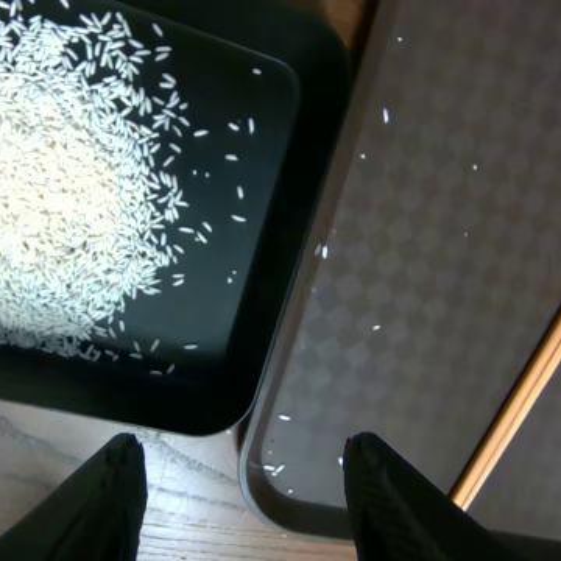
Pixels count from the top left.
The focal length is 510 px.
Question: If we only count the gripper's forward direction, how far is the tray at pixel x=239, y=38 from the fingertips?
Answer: approx. 18 cm

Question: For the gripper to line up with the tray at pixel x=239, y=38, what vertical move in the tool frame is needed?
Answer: up: 7 cm

